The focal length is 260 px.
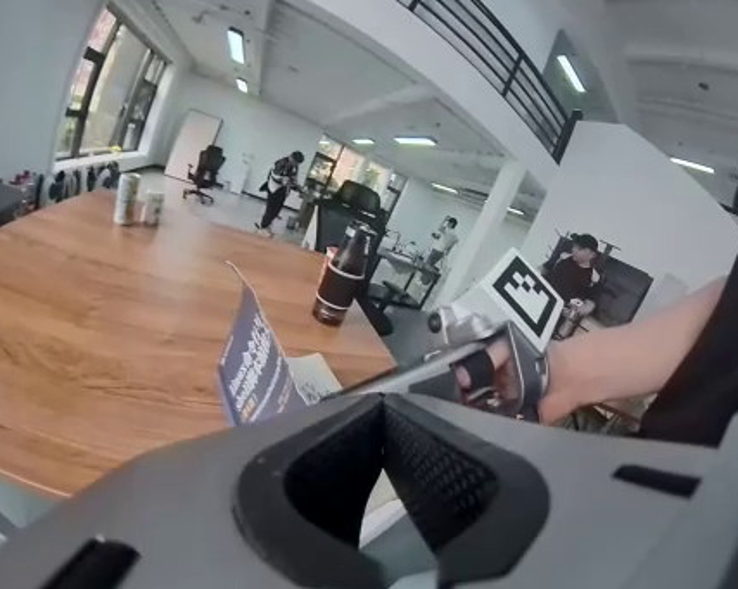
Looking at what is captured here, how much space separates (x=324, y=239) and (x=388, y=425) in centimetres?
161.6

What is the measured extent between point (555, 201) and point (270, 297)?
4.133 m

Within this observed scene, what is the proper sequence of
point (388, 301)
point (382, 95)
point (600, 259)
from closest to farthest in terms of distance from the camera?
point (388, 301)
point (600, 259)
point (382, 95)

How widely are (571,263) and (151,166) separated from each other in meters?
8.237

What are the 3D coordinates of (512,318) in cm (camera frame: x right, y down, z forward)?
(9.5, 1.8, 16.2)

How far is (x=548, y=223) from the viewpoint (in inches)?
127.17

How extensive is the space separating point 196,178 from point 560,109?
6294mm

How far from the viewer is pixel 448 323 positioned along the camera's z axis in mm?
215

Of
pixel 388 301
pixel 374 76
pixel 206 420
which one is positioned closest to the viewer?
pixel 206 420

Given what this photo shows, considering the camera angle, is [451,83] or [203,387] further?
[451,83]

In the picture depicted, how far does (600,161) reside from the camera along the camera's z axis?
259.2cm

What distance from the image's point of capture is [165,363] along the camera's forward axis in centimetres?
33.3

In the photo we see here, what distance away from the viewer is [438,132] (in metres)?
3.752

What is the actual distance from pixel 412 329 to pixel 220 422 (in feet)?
8.693

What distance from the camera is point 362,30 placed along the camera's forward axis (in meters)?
1.511

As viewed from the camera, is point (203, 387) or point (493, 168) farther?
point (493, 168)

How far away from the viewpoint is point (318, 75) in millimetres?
3163

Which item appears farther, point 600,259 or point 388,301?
point 600,259

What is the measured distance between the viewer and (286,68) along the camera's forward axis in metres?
3.212

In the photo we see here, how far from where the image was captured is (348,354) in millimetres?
574

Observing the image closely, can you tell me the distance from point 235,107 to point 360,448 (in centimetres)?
708.1

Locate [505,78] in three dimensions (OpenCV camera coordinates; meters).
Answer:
(1.673, -2.607, 2.318)

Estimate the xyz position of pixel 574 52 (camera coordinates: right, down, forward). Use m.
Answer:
(3.484, -3.983, 2.546)
